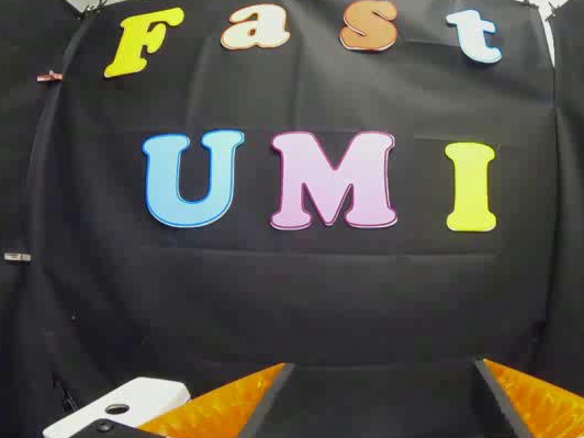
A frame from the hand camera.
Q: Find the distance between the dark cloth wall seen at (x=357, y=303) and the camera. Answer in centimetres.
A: ~98.3 cm
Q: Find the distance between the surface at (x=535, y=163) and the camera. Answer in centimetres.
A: ~94.0 cm
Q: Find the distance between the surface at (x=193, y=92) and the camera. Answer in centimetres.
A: ~109.5 cm
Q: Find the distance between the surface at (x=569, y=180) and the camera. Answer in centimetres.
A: ~88.2 cm
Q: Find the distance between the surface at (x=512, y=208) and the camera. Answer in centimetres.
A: ~94.3 cm
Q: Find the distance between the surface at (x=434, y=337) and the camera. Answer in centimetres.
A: ~95.5 cm
